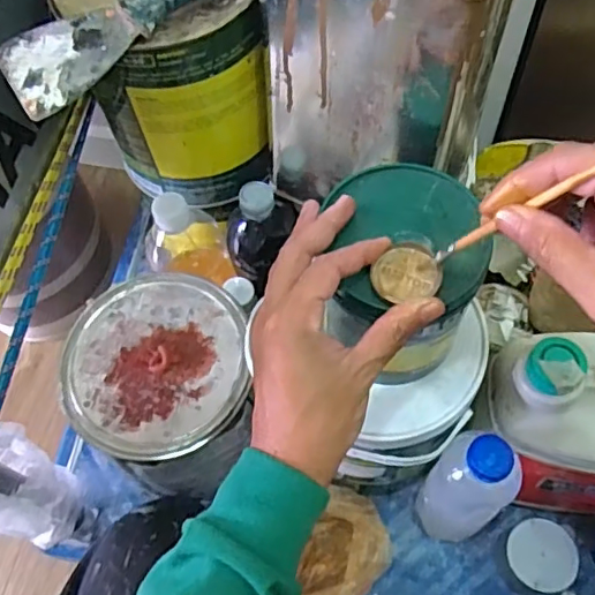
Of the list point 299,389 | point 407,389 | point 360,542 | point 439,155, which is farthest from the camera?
point 360,542

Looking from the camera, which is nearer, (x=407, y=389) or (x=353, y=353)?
(x=353, y=353)

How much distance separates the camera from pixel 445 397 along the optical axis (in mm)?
495

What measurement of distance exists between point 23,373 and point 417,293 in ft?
2.20

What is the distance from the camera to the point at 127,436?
1.646ft

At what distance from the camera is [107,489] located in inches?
26.94

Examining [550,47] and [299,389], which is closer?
[299,389]

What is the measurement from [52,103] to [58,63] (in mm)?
29

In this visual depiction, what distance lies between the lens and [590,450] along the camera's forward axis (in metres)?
0.50

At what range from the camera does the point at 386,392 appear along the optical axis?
501mm

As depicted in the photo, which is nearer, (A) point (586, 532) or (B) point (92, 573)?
(B) point (92, 573)

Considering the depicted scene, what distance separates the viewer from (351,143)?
0.47m

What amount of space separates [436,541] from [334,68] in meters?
0.46

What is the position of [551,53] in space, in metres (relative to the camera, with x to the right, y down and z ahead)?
(0.369, -0.354, 0.927)

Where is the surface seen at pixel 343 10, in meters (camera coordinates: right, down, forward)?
(0.028, -0.176, 0.390)

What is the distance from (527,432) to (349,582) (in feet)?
0.71

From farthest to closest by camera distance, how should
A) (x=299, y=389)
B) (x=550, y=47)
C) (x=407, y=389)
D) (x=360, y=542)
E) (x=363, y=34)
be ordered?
(x=550, y=47) > (x=360, y=542) > (x=407, y=389) > (x=363, y=34) > (x=299, y=389)

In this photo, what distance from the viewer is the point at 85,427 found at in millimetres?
508

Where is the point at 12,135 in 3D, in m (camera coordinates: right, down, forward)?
(-0.211, -0.120, 0.470)

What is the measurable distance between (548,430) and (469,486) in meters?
0.07

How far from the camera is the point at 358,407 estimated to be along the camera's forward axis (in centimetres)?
36.6

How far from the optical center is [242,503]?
1.149 feet

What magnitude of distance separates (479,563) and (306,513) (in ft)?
1.14
